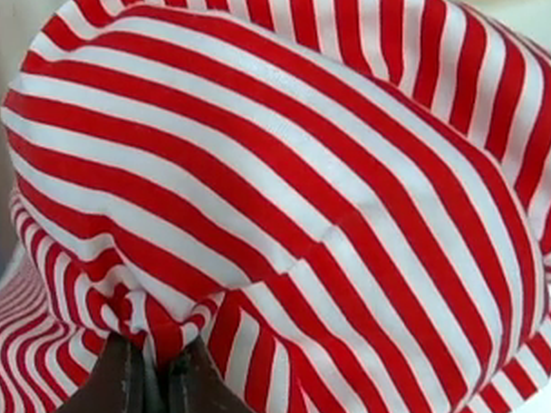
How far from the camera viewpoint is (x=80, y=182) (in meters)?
0.127

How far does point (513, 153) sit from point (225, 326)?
77 mm

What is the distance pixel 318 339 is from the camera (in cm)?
13.5

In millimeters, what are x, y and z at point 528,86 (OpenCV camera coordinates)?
(53, -25, 161)

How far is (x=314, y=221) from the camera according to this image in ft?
0.445

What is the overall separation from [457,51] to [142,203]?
3.03 inches

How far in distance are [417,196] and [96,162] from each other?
0.063 meters

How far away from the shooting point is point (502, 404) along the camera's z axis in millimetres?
167

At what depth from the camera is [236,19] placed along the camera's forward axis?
140 mm

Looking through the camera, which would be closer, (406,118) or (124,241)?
(124,241)

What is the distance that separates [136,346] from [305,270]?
3.6cm

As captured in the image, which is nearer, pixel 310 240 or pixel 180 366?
pixel 180 366

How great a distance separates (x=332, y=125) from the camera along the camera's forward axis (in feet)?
0.456

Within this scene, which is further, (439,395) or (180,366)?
(439,395)

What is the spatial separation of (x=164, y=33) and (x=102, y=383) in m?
0.067

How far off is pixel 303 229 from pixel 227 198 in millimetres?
16

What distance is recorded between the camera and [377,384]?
14.2 centimetres

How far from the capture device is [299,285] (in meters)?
0.134

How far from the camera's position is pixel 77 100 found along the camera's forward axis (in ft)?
0.426

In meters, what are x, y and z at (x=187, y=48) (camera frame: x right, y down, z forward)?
(-0.017, -0.030, 0.134)

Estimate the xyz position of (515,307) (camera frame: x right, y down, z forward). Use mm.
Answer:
(50, 21, 155)
